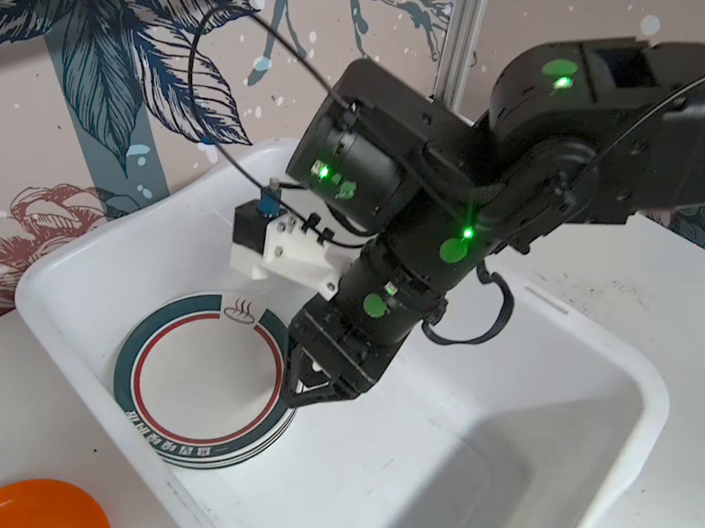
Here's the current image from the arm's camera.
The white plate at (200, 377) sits 0.494 metres from the camera.
